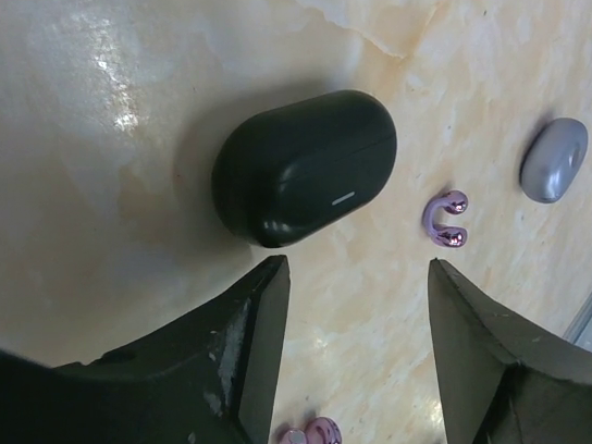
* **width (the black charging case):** 4 cm
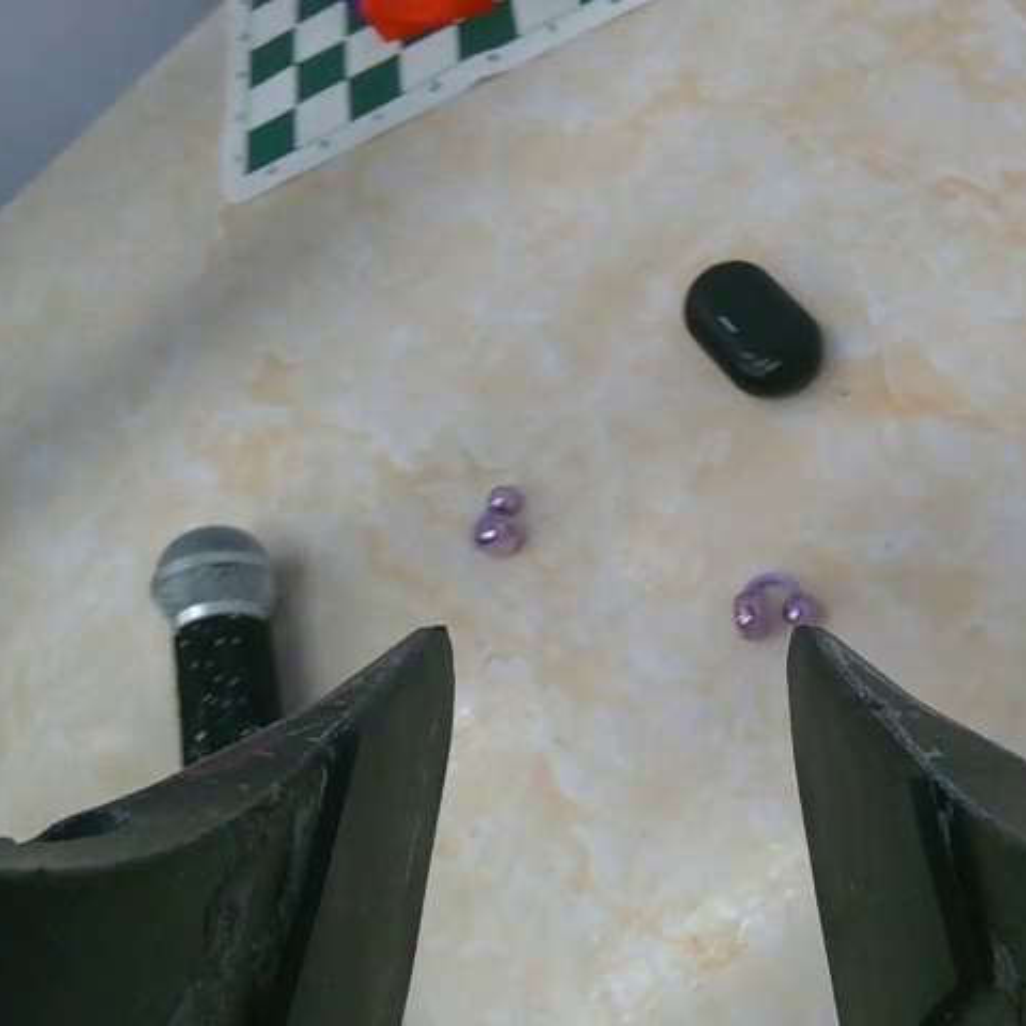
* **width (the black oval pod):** 4 cm
